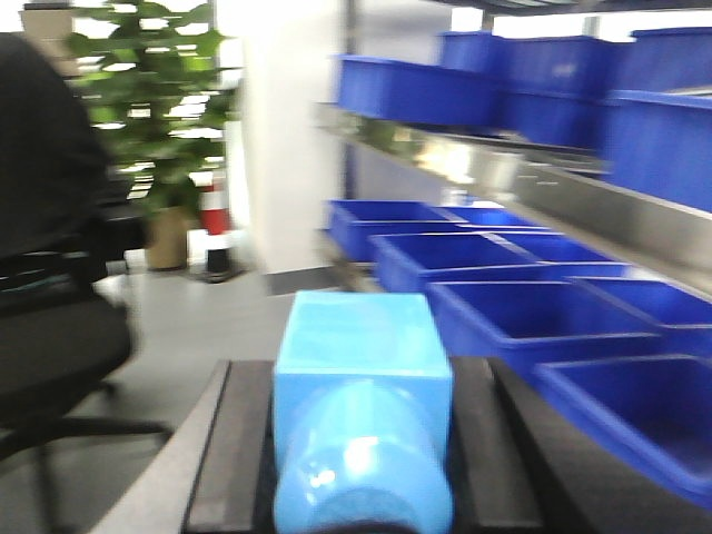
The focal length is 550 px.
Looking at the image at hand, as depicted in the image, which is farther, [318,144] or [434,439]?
[318,144]

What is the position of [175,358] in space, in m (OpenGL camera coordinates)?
(-0.656, -0.400, -2.020)

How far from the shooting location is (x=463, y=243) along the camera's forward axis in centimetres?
194.5

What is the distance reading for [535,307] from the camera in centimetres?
163.8

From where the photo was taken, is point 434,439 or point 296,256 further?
point 296,256

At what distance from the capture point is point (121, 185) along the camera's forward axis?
1.576 meters

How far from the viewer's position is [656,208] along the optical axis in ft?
2.487

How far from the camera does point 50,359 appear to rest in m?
1.269

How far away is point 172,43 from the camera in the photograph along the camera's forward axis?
2.584 meters

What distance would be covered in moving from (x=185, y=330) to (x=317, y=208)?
2.465ft

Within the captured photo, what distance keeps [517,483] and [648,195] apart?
77.9 cm

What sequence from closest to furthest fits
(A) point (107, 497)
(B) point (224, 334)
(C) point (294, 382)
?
1. (C) point (294, 382)
2. (A) point (107, 497)
3. (B) point (224, 334)

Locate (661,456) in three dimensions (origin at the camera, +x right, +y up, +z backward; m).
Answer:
(0.434, -0.296, -0.794)

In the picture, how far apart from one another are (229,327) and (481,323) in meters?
1.263

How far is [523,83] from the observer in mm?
1739

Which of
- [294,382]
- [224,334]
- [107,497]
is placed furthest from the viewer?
[224,334]

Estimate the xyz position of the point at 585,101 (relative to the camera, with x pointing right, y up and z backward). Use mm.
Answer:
(651, 417, -1582)

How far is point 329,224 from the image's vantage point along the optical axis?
2.206 metres

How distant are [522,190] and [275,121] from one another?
145.6 centimetres

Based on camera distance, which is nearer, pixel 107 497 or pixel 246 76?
pixel 107 497

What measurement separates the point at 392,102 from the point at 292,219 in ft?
2.991

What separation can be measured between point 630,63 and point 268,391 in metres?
1.381

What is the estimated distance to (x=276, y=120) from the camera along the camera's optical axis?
7.504ft
